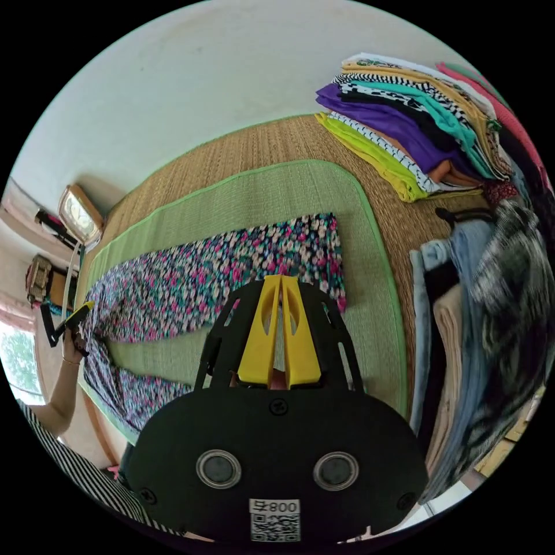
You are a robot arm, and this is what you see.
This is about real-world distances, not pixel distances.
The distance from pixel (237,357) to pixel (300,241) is 0.178 metres.
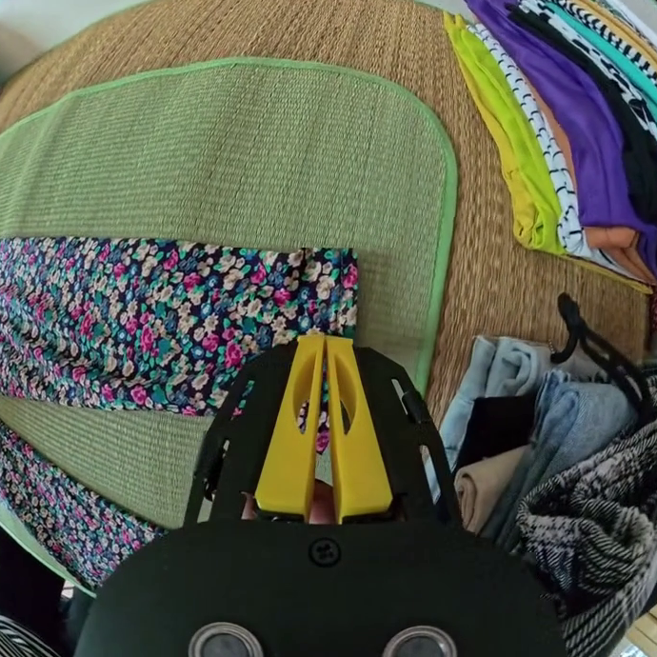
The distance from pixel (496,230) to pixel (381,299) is 0.121 metres.
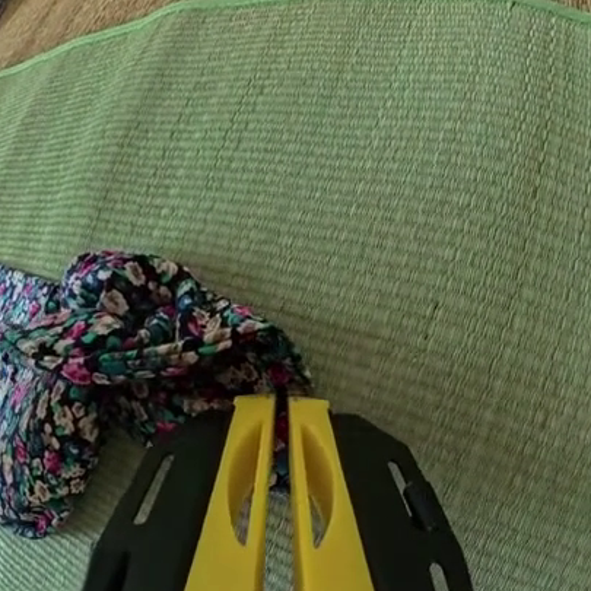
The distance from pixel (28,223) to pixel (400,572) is 0.347 metres.
